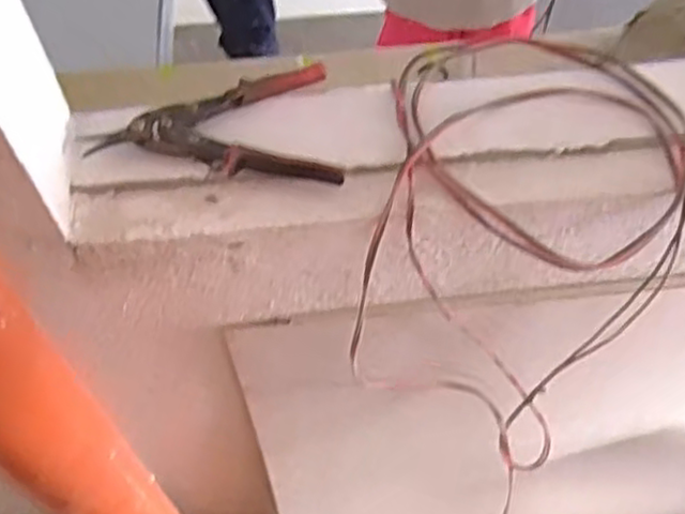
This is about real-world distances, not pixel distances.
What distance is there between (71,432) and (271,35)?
1.922 metres

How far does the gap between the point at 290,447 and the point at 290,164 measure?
516 mm

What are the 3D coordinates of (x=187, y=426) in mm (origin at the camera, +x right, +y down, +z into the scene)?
(-213, 234, 1054)

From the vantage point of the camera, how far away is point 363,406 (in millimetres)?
986

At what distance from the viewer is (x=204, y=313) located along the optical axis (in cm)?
79.2

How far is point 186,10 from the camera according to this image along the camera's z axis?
264.4 cm

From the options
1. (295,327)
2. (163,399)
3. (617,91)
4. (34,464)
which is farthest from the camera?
(163,399)

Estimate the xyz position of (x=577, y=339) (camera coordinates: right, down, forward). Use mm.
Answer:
(267, 94, 861)

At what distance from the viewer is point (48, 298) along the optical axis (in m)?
0.729

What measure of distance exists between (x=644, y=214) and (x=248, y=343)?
428 mm

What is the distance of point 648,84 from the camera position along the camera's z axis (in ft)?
2.414

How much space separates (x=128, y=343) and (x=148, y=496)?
207 mm

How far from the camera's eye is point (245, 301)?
777 millimetres

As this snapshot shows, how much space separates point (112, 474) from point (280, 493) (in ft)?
1.444

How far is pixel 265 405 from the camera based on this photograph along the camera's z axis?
0.953 m

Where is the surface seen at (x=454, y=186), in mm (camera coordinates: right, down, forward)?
(100, -62, 677)

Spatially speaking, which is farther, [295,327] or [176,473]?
[176,473]

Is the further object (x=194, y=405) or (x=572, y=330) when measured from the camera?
(x=194, y=405)

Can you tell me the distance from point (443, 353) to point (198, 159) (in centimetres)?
37.5

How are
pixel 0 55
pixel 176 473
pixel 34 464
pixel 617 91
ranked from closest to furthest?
1. pixel 0 55
2. pixel 34 464
3. pixel 617 91
4. pixel 176 473

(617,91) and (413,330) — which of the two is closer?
(617,91)

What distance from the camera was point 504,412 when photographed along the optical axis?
929 mm

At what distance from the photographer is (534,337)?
861 mm
